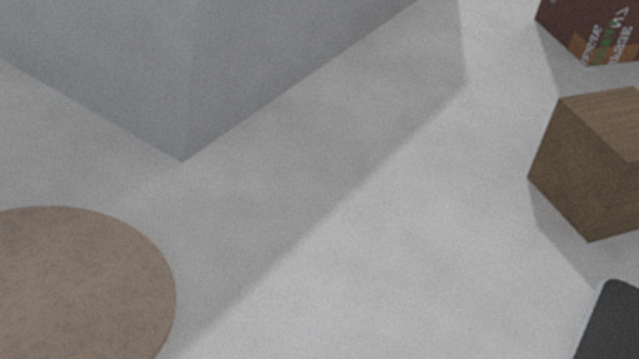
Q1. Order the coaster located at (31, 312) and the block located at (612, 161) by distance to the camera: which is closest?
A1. the coaster

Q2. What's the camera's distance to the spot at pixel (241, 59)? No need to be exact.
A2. 40 centimetres

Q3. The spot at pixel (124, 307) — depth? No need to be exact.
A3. 32 centimetres

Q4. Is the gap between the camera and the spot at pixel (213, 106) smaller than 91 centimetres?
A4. yes

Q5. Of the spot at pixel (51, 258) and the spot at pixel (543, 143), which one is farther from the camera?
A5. the spot at pixel (543, 143)

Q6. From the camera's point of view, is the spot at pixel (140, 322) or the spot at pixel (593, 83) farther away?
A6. the spot at pixel (593, 83)

